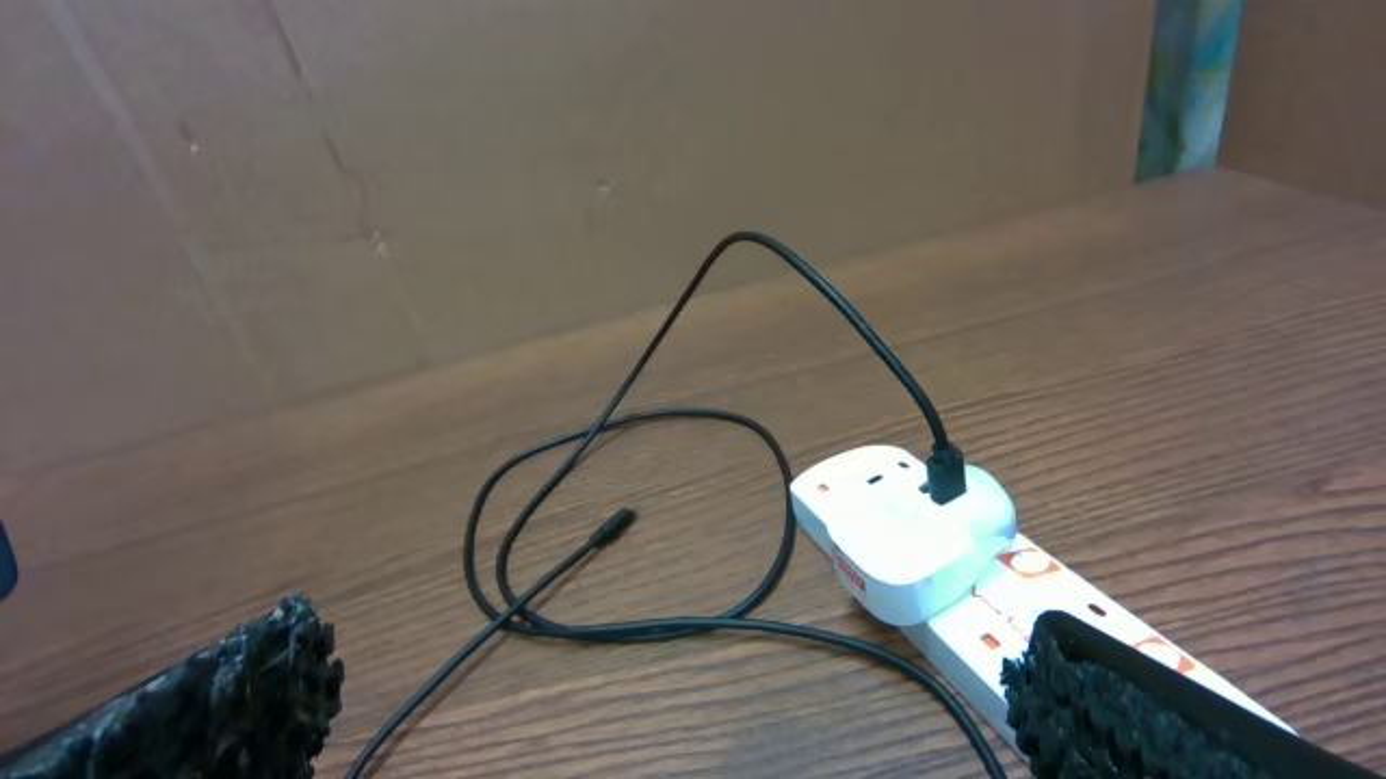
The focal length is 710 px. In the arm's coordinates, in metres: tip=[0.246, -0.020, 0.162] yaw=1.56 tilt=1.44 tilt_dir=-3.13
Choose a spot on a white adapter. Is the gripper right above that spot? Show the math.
White adapter: at (940, 570)
Spot straight below the gripper: below the image
Error right in the image ≈ 0.066 m
Error up in the image ≈ 0.118 m
Image right, in the arm's axes = (cos(yaw), sin(yaw)) = (cos(1.56), sin(1.56)) = (0.011, 1.000)
Image up, in the arm's axes = (-sin(yaw), cos(yaw)) = (-1.000, 0.011)
Move = error right × image right + error up × image up = 0.066 × (0.011, 1.000) + 0.118 × (-1.000, 0.011) = (-0.117, 0.067) m
Goal = tip + move = (0.246, -0.020) + (-0.117, 0.067) = (0.129, 0.047) m
Distance to move = √((-0.117)² + 0.067²) = 0.135 m
Lined up (within 0.02 m)? 0.135 ≥ 0.02, so no
